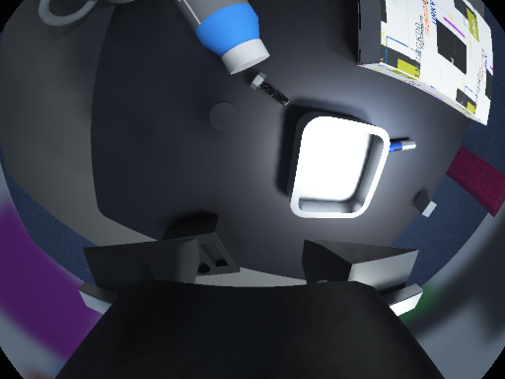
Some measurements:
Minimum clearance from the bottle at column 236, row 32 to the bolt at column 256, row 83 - 0.7 centimeters
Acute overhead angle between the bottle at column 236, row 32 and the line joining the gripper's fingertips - 62 degrees
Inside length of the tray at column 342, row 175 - 8.1 centimeters
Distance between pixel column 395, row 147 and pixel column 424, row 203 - 11.0 centimeters
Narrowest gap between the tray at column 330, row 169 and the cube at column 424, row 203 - 10.8 centimeters
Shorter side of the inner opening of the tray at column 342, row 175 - 7.0 centimeters
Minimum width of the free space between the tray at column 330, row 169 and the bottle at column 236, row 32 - 5.5 centimeters
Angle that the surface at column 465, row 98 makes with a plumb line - 90 degrees
